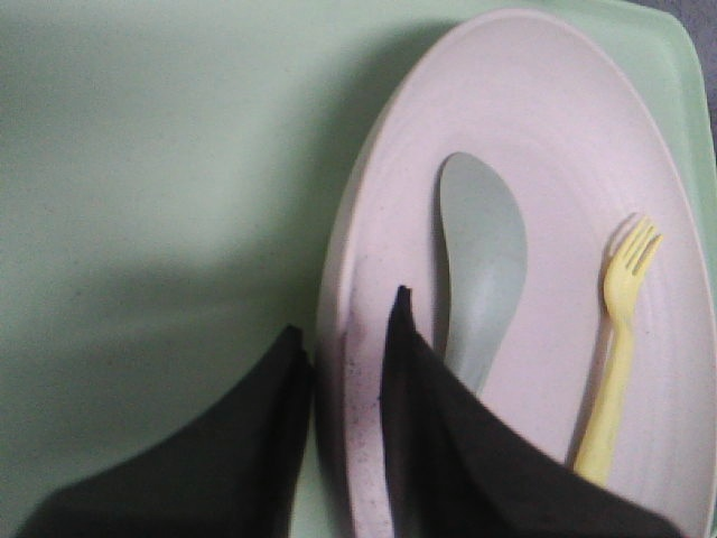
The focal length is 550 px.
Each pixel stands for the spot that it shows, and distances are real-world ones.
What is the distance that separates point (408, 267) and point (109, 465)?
0.096 metres

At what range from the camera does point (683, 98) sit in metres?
0.316

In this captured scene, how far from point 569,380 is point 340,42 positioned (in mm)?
157

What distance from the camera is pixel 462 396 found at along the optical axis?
0.092 meters

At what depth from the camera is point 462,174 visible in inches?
7.26

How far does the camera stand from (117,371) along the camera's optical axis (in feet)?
0.421

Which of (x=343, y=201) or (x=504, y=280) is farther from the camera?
(x=504, y=280)

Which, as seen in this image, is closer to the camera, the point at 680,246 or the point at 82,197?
the point at 82,197

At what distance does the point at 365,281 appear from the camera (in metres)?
0.159

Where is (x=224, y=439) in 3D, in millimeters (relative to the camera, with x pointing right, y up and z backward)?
(-19, -27, -76)

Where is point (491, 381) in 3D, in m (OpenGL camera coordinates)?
(0.047, -0.049, -0.198)

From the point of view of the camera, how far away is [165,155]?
0.139m

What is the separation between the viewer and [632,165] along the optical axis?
243mm

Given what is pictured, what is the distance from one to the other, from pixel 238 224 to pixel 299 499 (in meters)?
0.077

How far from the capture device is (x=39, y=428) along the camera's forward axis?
119mm

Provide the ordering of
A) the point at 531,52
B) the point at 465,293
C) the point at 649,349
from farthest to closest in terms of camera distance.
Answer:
the point at 649,349 → the point at 531,52 → the point at 465,293

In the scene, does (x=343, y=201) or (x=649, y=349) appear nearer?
(x=343, y=201)

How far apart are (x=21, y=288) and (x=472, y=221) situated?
4.94 inches

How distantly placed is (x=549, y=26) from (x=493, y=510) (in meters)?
0.175

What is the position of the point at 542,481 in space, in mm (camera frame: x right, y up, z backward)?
(23, -30, -69)

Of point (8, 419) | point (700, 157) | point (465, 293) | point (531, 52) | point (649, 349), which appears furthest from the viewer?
point (700, 157)

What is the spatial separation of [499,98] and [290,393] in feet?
0.466

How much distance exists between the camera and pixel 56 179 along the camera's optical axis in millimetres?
124
